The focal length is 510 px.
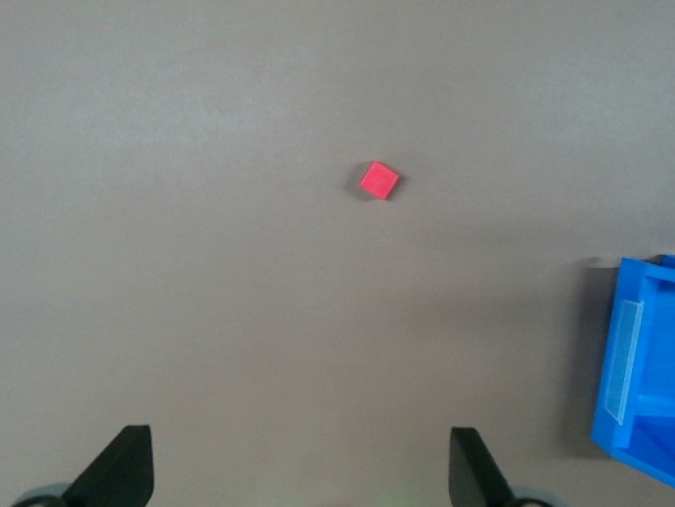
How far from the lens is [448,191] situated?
0.637 metres

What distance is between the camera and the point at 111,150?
2.127 feet

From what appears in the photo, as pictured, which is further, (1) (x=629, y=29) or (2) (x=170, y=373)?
(2) (x=170, y=373)

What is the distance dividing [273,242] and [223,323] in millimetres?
131

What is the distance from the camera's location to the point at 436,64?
2.015 feet

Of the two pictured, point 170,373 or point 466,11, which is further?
point 170,373

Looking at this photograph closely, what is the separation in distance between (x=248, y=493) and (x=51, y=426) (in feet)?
0.991

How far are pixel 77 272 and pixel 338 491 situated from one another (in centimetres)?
47.5

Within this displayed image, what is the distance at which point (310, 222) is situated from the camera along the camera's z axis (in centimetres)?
65.5

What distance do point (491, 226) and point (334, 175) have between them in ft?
0.682

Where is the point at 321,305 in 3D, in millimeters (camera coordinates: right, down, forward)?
(-21, 68, 669)

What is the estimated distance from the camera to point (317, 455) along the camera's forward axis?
0.703 m

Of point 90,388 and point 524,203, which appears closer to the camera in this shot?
point 524,203

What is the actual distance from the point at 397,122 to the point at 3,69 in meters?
0.502

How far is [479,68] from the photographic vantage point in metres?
0.612

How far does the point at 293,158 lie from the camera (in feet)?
2.113

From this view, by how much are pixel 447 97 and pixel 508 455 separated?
48.4 cm

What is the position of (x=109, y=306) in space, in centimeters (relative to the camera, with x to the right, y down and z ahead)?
(-31.2, 7.2, 68.3)

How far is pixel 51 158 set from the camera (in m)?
0.654

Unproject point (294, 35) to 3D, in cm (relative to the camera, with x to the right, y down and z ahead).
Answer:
(-5.2, -26.2, 61.5)

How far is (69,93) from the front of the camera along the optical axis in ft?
2.096
